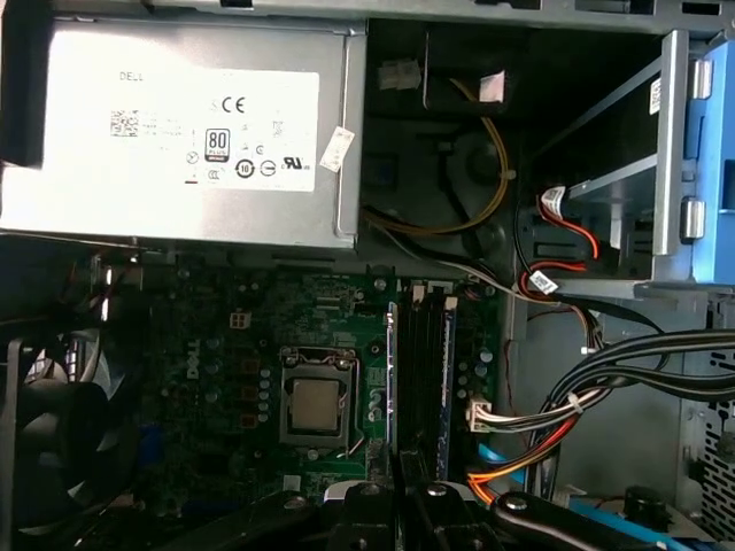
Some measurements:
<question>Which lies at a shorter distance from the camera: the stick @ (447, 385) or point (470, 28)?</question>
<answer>point (470, 28)</answer>
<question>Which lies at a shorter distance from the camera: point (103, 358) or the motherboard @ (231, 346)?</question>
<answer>point (103, 358)</answer>
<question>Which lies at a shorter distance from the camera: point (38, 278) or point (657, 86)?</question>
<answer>point (657, 86)</answer>
